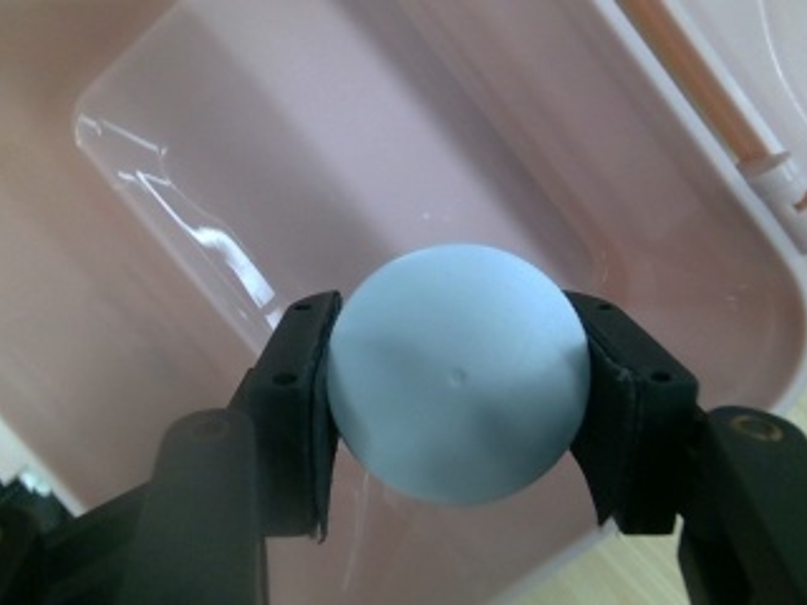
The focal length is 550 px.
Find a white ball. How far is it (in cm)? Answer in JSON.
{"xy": [457, 356], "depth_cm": 8.4}
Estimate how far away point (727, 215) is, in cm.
11.8
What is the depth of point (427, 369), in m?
0.084
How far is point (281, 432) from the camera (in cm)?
7.4
